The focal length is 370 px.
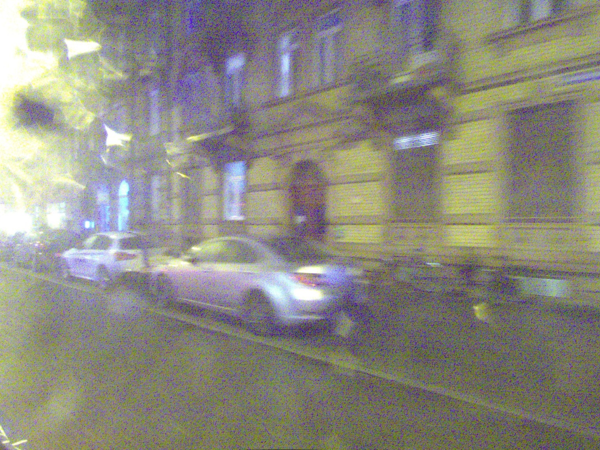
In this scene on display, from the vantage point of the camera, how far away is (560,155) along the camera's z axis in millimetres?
7224

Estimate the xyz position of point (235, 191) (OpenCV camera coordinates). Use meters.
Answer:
(-2.43, -1.21, 13.91)

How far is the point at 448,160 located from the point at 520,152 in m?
1.34

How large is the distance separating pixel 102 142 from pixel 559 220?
67.4ft

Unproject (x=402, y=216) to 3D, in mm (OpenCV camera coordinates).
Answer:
(2484, -208, 9168)

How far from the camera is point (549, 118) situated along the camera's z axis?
7318 millimetres

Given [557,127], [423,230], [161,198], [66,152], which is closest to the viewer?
[557,127]

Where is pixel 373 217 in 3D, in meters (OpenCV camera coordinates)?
(1.85, -0.18, 9.48)

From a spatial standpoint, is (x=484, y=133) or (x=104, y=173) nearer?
(x=484, y=133)

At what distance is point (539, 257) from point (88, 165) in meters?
19.1

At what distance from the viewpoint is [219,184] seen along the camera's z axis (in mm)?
13411

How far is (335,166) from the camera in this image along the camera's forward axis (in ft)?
33.5

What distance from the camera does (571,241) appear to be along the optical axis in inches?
277

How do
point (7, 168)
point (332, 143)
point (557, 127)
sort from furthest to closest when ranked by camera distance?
point (7, 168)
point (332, 143)
point (557, 127)

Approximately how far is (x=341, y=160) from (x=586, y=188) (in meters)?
5.26

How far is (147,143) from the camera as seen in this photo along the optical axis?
661 inches

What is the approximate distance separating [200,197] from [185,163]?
5.46ft

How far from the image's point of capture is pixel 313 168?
11.1 m

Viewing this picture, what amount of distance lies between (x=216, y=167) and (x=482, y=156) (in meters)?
8.83

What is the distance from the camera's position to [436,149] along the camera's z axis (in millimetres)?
8630

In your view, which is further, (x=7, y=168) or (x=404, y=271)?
(x=7, y=168)

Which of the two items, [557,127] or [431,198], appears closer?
[557,127]

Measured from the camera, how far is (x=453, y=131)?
8229mm
